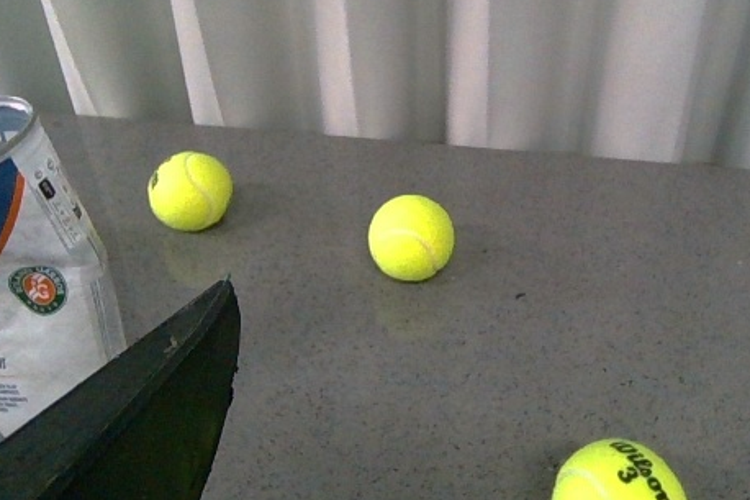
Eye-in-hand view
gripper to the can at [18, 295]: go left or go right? left
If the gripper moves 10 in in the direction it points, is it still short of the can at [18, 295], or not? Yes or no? No.
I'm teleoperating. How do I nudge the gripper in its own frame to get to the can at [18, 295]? 8.0 in to the left, 5.2 in down and 5.7 in forward.
